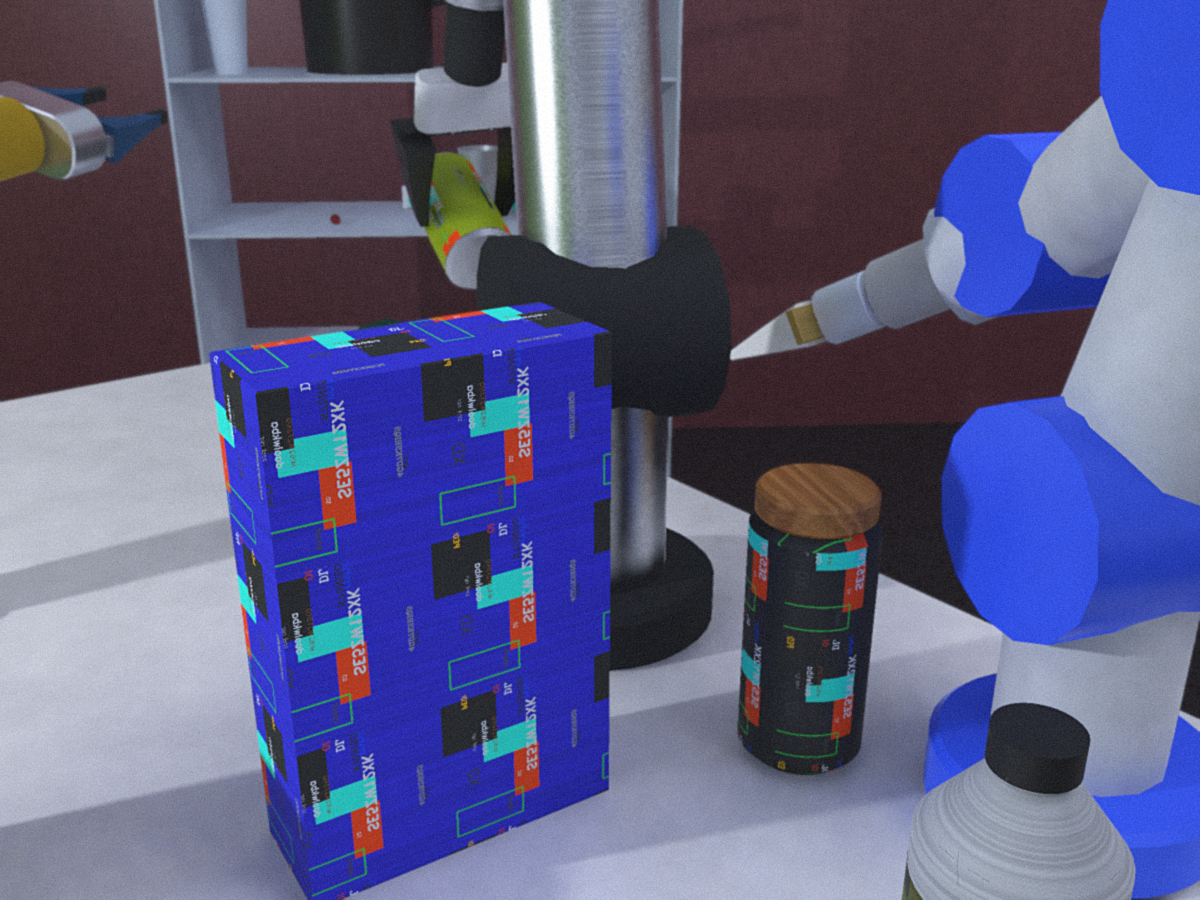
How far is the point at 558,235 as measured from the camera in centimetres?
60.8

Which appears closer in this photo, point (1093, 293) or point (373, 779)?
point (373, 779)

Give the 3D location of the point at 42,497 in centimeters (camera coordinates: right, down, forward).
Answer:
(-42.8, 3.6, 88.6)

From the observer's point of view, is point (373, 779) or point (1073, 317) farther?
point (1073, 317)

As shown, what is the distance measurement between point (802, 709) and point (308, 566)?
25.1 cm

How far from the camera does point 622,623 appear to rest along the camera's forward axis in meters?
0.65

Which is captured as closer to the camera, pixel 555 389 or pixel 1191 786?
pixel 555 389

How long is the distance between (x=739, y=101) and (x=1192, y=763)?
2255mm

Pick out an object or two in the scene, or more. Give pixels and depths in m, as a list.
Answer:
- box (422, 581): 0.463 m
- jar (808, 616): 0.533 m

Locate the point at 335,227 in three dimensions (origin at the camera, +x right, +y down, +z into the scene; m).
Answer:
(-0.405, -0.340, 1.764)

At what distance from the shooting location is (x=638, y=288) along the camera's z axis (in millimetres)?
608

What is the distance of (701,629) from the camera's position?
0.69m

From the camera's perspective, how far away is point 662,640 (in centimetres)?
66.0

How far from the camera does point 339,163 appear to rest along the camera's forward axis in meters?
2.57

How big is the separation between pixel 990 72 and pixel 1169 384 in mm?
2423

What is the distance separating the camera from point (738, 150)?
8.599 ft

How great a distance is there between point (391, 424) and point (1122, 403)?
27.6cm

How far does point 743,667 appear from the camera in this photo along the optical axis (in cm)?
57.3
